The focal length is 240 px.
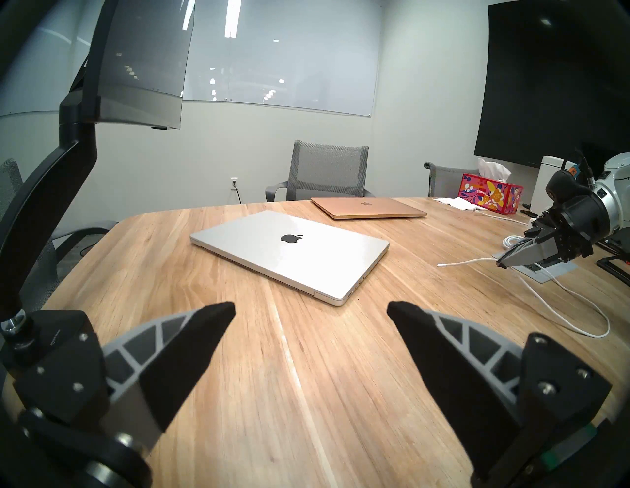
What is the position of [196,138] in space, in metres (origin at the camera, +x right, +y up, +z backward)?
(-1.046, 0.937, -2.025)

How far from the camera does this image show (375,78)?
7.576 ft

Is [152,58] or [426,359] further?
[152,58]

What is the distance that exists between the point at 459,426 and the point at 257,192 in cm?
248.3

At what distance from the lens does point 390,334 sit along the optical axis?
257mm

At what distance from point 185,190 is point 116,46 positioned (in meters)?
2.359

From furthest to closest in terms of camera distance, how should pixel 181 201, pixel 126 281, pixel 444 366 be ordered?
1. pixel 181 201
2. pixel 126 281
3. pixel 444 366

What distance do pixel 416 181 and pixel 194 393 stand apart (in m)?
2.123

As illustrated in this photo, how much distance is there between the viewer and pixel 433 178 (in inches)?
42.51

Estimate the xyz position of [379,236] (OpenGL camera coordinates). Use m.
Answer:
(0.147, 0.015, -0.527)

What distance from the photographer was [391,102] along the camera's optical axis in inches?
84.54

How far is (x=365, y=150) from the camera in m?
1.345

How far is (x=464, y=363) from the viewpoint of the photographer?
0.064 meters

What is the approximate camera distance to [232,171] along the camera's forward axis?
88.32 inches

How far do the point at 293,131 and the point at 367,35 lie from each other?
1244mm

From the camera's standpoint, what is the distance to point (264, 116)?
2.144 metres

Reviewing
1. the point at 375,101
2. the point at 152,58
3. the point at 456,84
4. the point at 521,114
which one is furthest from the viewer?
the point at 375,101

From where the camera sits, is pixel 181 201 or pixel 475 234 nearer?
pixel 475 234

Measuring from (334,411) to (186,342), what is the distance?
153 mm

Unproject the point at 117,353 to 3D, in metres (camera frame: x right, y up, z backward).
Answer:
(-0.056, -0.032, -0.058)

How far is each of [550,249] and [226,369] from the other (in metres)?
0.415

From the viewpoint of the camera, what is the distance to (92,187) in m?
1.845

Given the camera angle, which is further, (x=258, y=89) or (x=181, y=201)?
(x=181, y=201)
